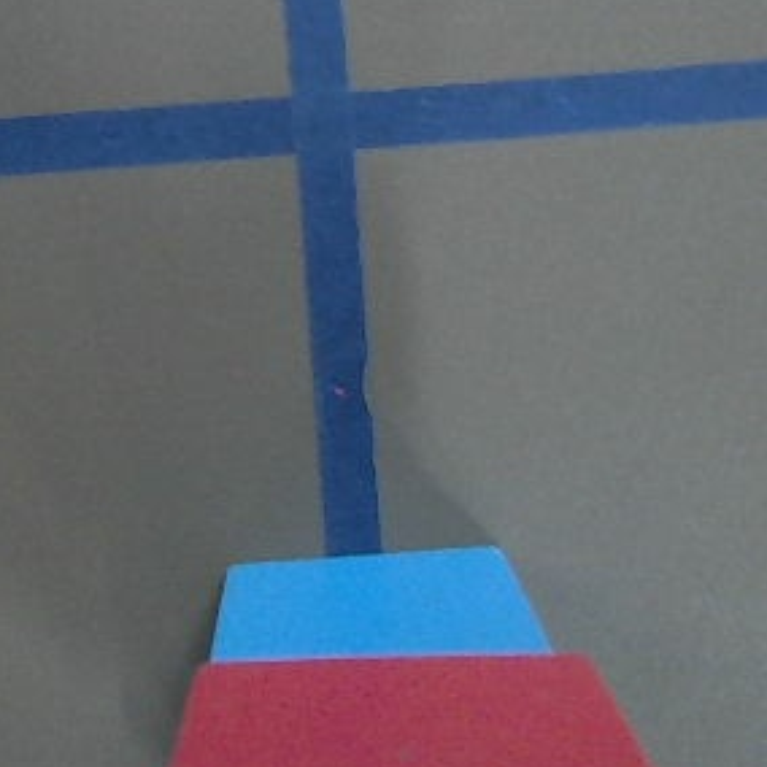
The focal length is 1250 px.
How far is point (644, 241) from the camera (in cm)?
22.1
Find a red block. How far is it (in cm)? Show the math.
Location: (449, 752)
Edge pixels: (176, 752), (641, 752)
Apparent size = 641 - 176 = 465 px
Physical size ~ 5.1 cm
Distance from the camera = focal length * physical size / apparent size = 1250 * 5.1 / 465 = 13.7 cm
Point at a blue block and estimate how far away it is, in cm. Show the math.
Location: (411, 603)
Edge pixels: (221, 608), (529, 600)
Apparent size = sqrt((529 - 221)**2 + (608 - 600)**2) = 308 px
Physical size ~ 4.9 cm
Distance from the camera = focal length * physical size / apparent size = 1250 * 4.9 / 308 = 19.9 cm
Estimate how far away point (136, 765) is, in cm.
22.6
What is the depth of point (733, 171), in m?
0.221
